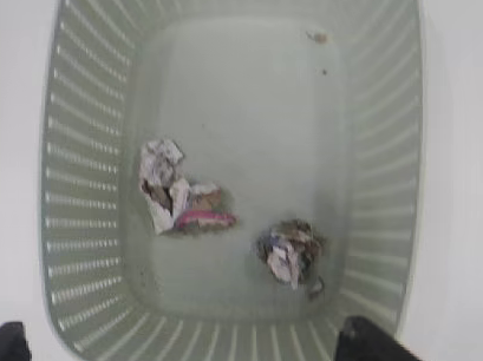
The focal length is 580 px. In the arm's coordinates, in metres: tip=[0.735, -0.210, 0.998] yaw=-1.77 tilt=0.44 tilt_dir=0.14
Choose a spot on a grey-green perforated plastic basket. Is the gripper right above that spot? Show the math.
Grey-green perforated plastic basket: pixel (275, 63)
Where the gripper would land: (230, 255)
Offset right in the picture ~ 0.026 m
Offset up in the picture ~ 0.109 m
Picture right, in the arm's axes = (cos(yaw), sin(yaw)) = (cos(-1.77), sin(-1.77)) = (-0.198, -0.980)
Picture up, in the arm's axes = (-sin(yaw), cos(yaw)) = (0.980, -0.198)
Move = offset right * picture right + offset up * picture up = 0.026 * (-0.198, -0.980) + 0.109 * (0.980, -0.198) = (0.102, -0.047) m
Target = tip + move = (0.735, -0.210) + (0.102, -0.047) = (0.837, -0.257) m
Distance to move = sqrt(0.102**2 + (-0.047)**2) = 0.112 m
Lined up (within 0.02 m)? 0.112 >= 0.02, so no
